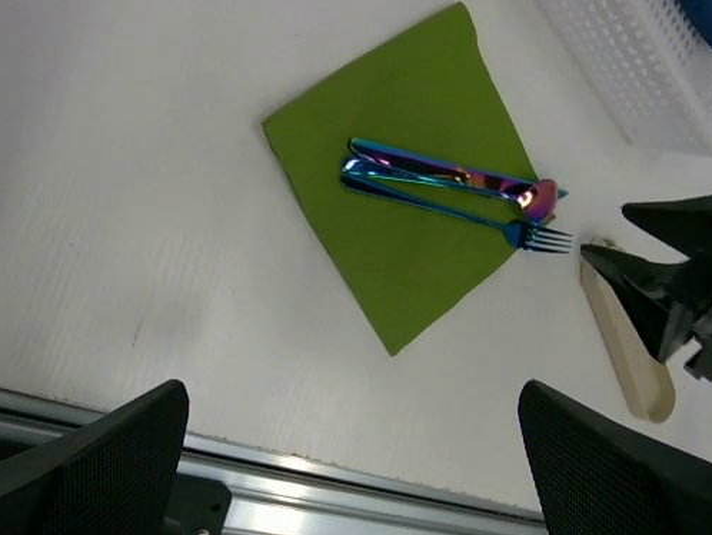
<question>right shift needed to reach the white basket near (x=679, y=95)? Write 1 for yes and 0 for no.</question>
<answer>1</answer>
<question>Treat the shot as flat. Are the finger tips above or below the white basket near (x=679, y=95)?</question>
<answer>below</answer>
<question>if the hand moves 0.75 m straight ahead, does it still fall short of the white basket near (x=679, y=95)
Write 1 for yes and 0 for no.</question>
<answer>0</answer>
